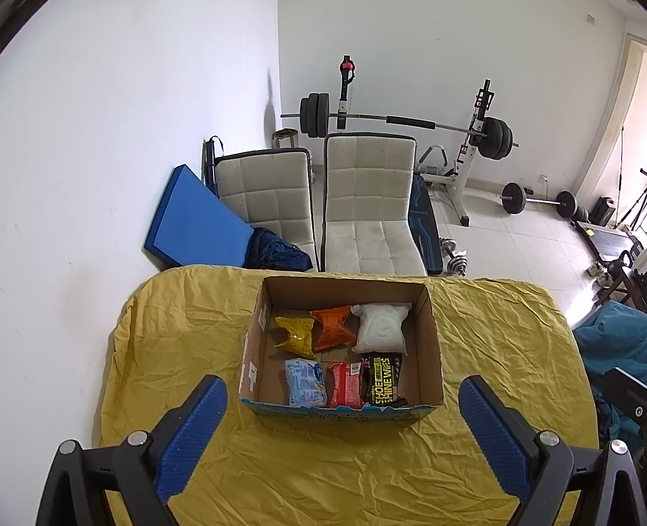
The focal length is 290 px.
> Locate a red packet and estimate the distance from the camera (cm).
(345, 384), 48.7cm
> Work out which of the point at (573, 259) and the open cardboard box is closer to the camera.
the open cardboard box
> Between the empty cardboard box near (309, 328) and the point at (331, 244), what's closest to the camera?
I don't see an empty cardboard box.
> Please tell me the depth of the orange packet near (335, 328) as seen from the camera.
55.4cm
